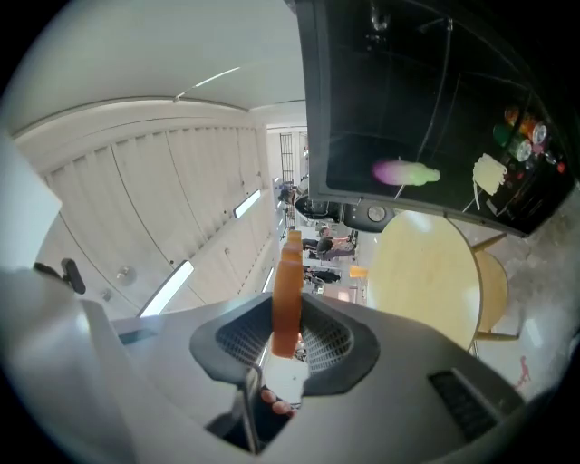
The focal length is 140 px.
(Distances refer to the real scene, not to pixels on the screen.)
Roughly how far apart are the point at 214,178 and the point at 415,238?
9.121 feet

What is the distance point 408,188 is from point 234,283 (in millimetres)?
3647

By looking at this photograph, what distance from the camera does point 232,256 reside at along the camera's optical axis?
303.8 cm

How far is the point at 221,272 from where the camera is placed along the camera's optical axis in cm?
267.6

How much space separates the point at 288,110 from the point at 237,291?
4414 millimetres

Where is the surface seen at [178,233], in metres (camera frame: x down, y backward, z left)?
(0.091, -1.666, 1.574)

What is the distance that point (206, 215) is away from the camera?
7.148 feet

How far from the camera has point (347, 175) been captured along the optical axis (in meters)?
0.236

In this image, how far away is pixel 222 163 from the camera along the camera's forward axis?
7.923 ft

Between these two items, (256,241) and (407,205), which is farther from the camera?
(256,241)

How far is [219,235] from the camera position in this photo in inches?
95.00

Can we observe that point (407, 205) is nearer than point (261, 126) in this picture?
Yes

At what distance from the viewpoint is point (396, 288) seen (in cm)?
40.4

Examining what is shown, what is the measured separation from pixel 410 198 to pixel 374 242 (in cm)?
230.2

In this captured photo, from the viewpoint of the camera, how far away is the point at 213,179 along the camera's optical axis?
2.253 m

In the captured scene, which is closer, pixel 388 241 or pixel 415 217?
pixel 415 217

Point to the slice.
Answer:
(287, 282)

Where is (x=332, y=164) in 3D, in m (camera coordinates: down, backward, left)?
(-0.113, -0.226, -0.079)
